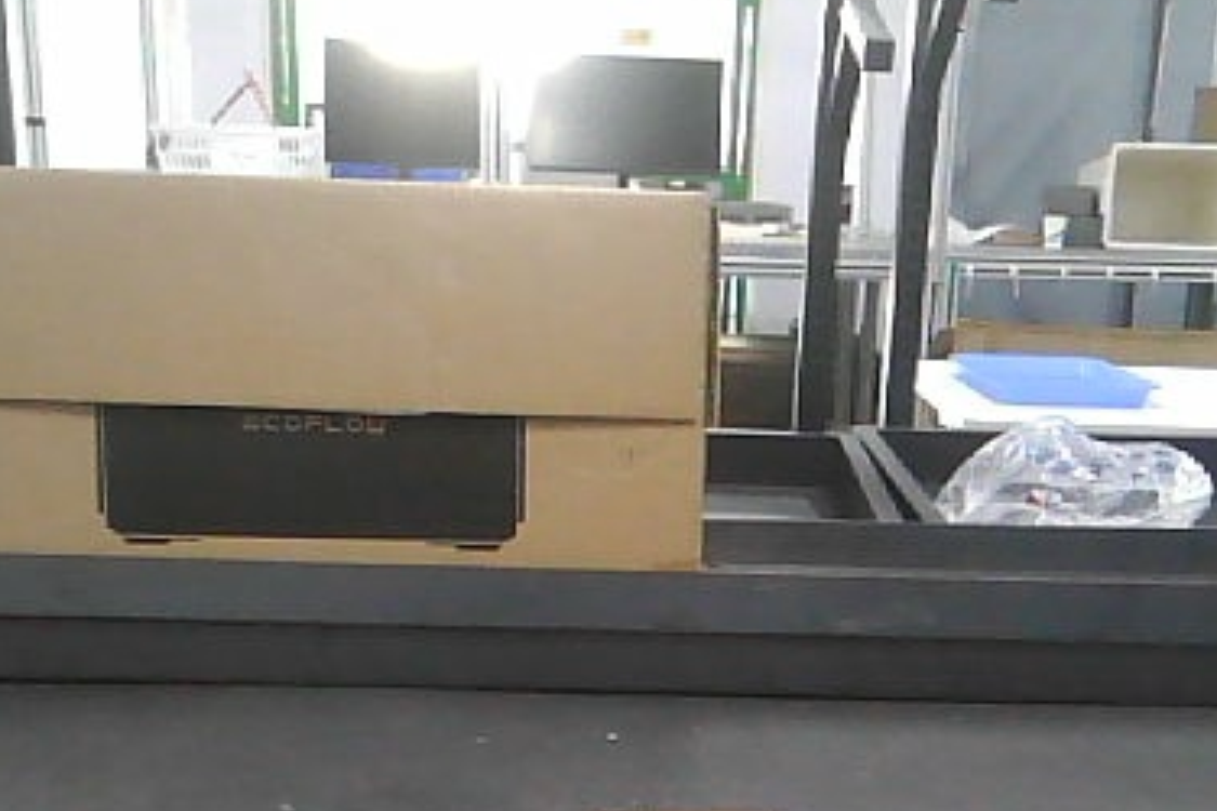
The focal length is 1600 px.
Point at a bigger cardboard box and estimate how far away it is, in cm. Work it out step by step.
Pixel: (150, 364)
Edge pixels: (294, 556), (304, 180)
Size in the image = √((304 − 294)² + (556 − 180)²) = 376 px
Actual size ≈ 21.9 cm
Depth = focal length × actual size ÷ size in the image = 1600 × 21.9 ÷ 376 = 93.2 cm
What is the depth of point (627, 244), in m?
0.924
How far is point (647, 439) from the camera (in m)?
0.958
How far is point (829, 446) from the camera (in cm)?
188.7
